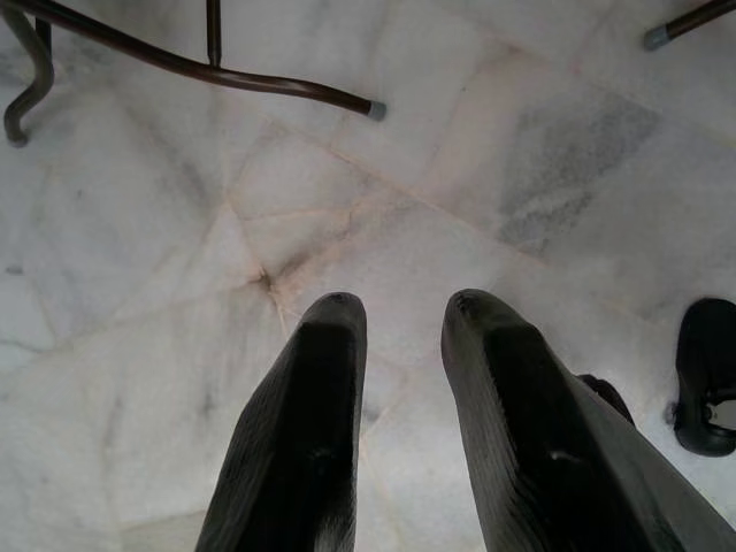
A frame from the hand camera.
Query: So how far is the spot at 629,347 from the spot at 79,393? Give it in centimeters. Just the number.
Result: 84.3
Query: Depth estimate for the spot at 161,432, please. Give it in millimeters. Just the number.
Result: 738
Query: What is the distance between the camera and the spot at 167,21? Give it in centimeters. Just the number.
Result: 79.1
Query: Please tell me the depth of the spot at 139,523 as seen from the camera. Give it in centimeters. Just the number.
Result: 74.4
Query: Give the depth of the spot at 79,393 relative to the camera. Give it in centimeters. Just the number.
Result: 77.9
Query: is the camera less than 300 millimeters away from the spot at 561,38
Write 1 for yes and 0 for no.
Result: 0
